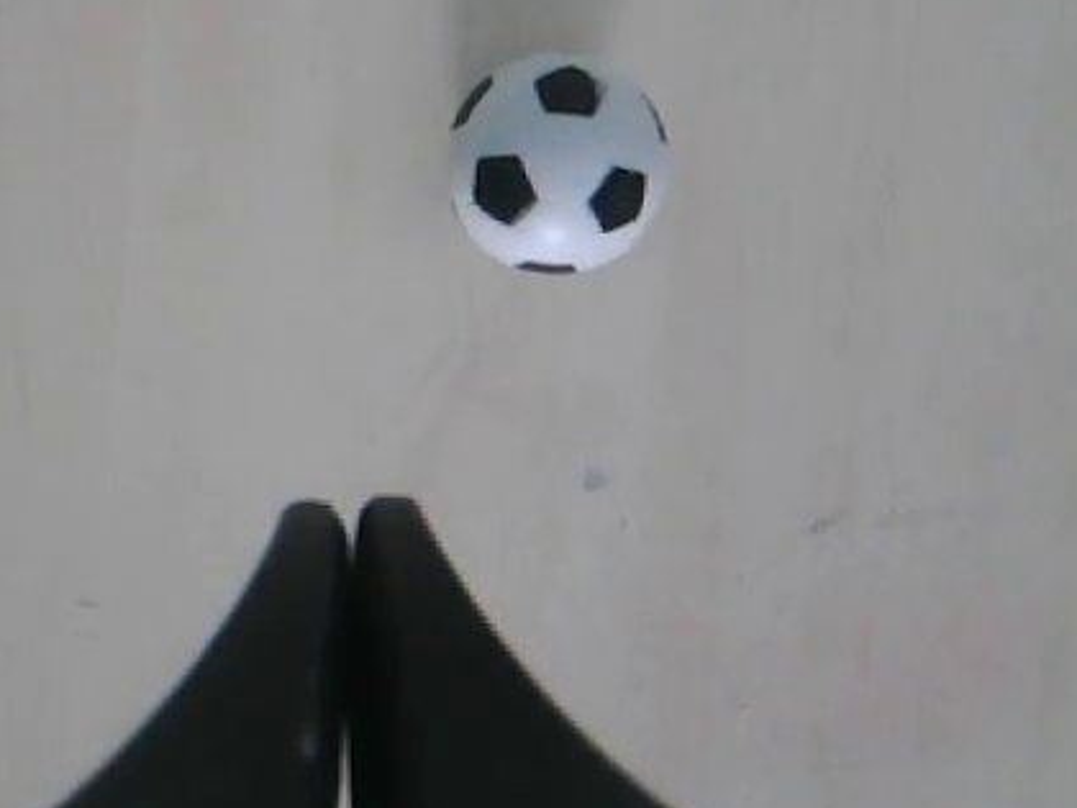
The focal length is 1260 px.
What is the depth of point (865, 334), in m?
0.249
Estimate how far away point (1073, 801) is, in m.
0.282
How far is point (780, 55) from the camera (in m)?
0.235
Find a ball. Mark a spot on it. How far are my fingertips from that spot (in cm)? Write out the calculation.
Where the fingertips would meet: pixel (357, 591), depth ~ 12.0 cm
Ball: pixel (557, 139), depth ~ 18.9 cm
Ahead = object depth - fingertip depth = 18.9 - 12.0 = 6.9 cm
Right of the fingertips ~ 3.0 cm
Down from the fingertips ~ -4.9 cm
Distance = sqrt(ahead**2 + right**2 + down**2) = sqrt(6.9**2 + 3.0**2 + (-4.9)**2) = 9.0 cm
